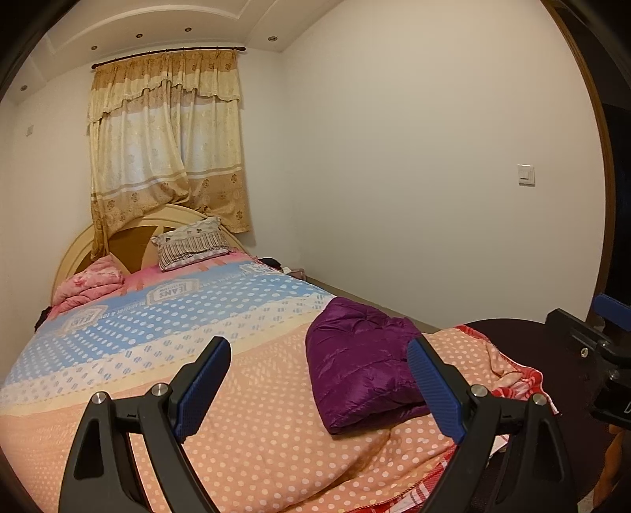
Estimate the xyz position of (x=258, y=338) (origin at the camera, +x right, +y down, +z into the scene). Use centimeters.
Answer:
(-16.4, 19.0, 64.6)

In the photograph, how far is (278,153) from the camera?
2.121 metres

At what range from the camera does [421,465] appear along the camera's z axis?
241mm

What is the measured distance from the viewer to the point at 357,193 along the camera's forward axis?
1657 mm

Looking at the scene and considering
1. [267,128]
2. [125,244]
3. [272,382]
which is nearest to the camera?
[272,382]

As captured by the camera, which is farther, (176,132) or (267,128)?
(267,128)

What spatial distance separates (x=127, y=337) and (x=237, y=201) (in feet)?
5.283

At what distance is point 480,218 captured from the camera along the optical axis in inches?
38.82

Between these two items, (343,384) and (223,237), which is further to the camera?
(223,237)

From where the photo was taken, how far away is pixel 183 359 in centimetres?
55.0

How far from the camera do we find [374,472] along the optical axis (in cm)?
26.4

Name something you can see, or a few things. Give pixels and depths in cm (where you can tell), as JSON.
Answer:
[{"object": "pink quilt", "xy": [89, 285]}, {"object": "polka-dot bedspread", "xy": [245, 425], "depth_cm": 35.2}, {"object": "purple puffer jacket", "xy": [363, 367], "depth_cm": 37.1}]

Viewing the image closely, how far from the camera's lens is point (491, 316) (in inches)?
41.36

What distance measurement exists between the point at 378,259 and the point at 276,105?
5.900 ft

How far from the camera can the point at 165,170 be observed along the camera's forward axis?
1513 mm

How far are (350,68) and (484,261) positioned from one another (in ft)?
5.142

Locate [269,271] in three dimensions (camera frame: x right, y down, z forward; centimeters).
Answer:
(-25.6, 0.5, 130.3)

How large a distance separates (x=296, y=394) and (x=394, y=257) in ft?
4.238
